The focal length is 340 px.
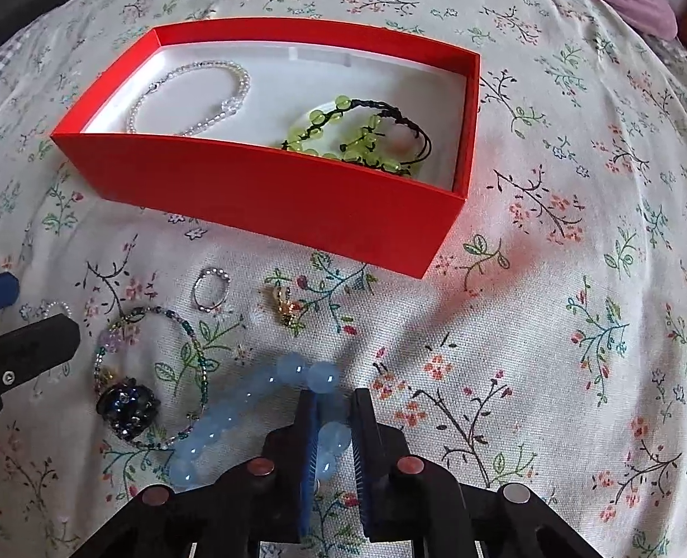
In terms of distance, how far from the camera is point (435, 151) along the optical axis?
0.118 metres

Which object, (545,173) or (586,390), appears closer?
(586,390)

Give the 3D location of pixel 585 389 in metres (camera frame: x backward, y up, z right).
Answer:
(-0.118, -0.045, 0.107)

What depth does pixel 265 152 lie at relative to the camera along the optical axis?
0.096 m

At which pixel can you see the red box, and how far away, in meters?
[273,198], 0.117 meters

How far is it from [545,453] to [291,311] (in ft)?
0.399

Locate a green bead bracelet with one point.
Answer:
(362, 137)

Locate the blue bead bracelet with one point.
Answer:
(244, 422)

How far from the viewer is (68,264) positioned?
0.142 m

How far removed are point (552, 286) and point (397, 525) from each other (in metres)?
0.120

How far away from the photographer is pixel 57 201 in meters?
0.153

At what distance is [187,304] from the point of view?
0.442ft

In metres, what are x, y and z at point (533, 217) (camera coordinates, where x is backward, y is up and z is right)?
(-0.152, 0.033, 0.095)

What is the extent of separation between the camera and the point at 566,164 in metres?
0.166

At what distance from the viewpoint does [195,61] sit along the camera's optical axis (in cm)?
14.7

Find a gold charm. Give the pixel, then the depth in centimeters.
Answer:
[287,301], 13.5 centimeters

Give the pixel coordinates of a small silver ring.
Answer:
(208, 289)

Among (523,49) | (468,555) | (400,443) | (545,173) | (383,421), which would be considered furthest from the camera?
(523,49)

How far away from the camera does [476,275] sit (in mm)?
140

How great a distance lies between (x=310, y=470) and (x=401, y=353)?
61 mm

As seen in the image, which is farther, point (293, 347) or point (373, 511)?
point (293, 347)

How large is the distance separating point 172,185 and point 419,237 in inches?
3.90

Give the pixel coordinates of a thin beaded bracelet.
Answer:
(156, 366)
